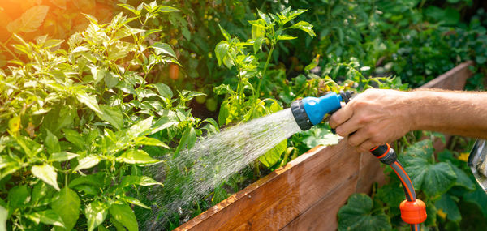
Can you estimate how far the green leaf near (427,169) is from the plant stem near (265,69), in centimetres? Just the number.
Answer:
48.6
